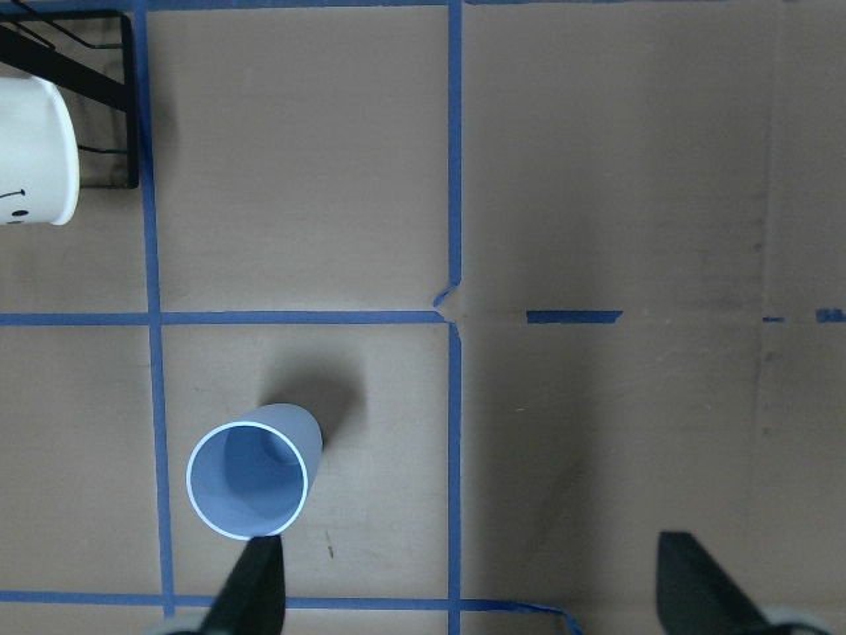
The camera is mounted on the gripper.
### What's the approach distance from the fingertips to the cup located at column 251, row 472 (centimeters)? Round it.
The forward distance from the fingertips along the approach axis to the cup located at column 251, row 472 is 30 centimeters.

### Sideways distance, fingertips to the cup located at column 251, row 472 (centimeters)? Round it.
The off-center distance of the cup located at column 251, row 472 from the gripper centerline is 15 centimeters to the left.

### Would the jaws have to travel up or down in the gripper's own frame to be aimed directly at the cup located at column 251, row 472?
To aim directly at the cup located at column 251, row 472, the end effector must shift, in its own frame, down.

